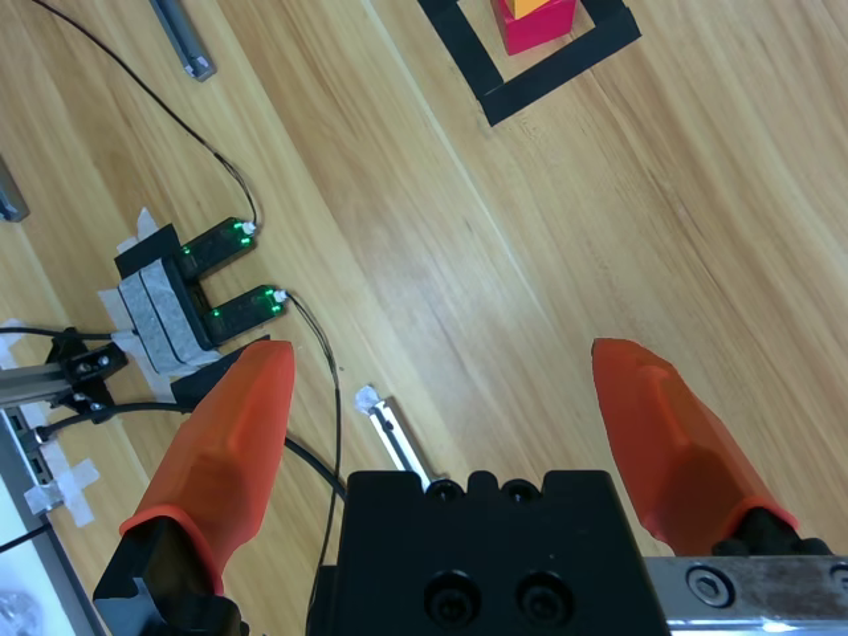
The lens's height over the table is thirty-four centimetres.
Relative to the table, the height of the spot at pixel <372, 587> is twenty-seven centimetres.
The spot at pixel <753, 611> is twenty-six centimetres above the table.
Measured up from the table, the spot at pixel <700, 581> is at twenty-six centimetres.
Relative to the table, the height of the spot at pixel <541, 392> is zero centimetres.
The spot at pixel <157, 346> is two centimetres above the table.
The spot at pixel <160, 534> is twenty-seven centimetres above the table.
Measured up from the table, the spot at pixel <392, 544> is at twenty-seven centimetres.
